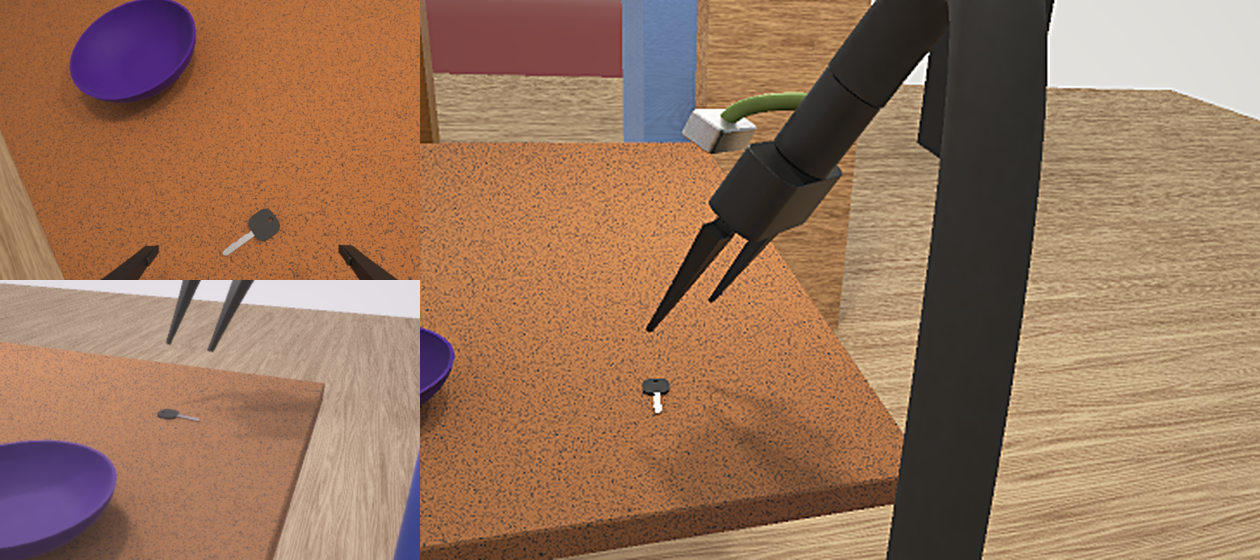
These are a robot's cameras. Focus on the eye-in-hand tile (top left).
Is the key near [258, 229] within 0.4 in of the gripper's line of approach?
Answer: No.
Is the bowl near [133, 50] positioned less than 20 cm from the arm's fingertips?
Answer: No.
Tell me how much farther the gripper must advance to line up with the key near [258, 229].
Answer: 81 mm.
